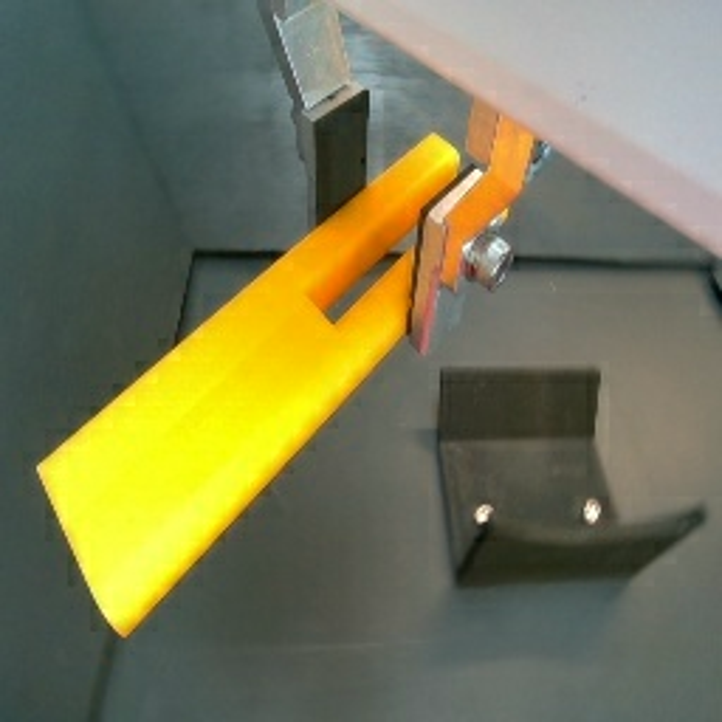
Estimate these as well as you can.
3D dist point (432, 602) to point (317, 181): 0.215 metres.
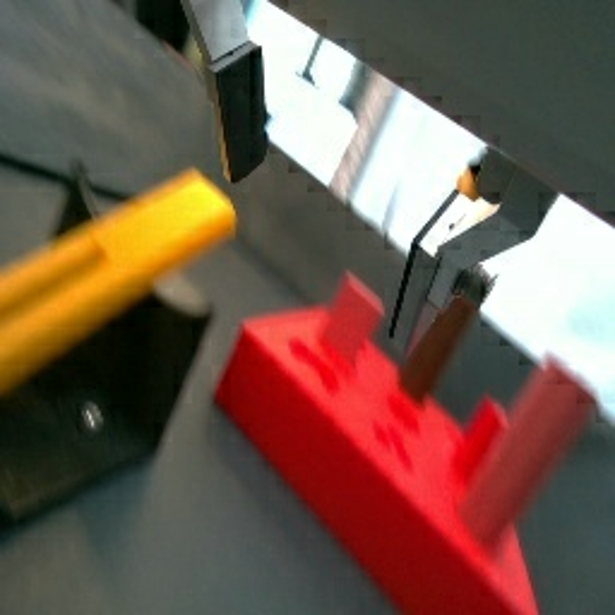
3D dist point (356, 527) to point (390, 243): 0.409 metres.
